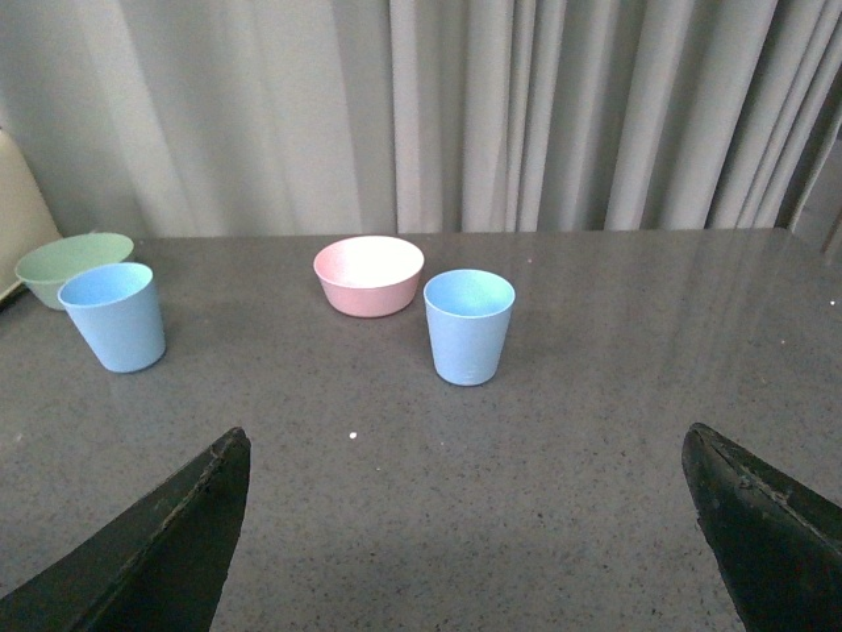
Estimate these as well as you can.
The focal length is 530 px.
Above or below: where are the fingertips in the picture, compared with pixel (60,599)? above
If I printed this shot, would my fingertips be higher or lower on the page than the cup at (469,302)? lower
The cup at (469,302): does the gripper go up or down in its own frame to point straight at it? down
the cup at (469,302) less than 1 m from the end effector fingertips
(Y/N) Y
